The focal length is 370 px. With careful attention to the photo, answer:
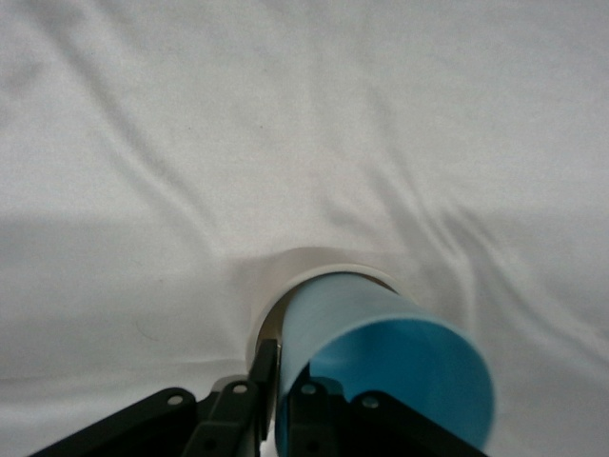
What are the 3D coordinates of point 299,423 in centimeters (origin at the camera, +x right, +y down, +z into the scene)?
(-0.2, 4.9, 9.4)

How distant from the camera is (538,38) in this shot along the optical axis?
0.27 m

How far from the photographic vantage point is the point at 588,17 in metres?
0.28

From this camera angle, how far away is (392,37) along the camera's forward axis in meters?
0.26

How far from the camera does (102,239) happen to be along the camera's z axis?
0.795 feet

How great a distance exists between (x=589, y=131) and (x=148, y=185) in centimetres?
33.3

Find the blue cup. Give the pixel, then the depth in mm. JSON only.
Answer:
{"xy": [381, 352], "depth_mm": 193}

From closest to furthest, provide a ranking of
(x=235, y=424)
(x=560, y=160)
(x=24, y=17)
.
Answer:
(x=235, y=424) → (x=24, y=17) → (x=560, y=160)

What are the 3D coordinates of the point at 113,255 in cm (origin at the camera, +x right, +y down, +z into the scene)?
(-12.9, 1.5, 24.4)

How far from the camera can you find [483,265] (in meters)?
0.29

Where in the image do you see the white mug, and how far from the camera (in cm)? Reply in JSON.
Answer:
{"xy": [319, 278], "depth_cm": 19.0}

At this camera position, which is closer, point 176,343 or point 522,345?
point 176,343

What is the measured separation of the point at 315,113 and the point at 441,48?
10.4cm

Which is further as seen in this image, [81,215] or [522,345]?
[522,345]

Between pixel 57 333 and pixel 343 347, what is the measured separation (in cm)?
19.1

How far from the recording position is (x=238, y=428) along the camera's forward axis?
3.59 inches

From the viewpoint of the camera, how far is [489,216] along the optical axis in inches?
11.12

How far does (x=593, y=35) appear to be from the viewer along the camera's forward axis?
279 millimetres

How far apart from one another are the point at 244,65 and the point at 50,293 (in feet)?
0.65
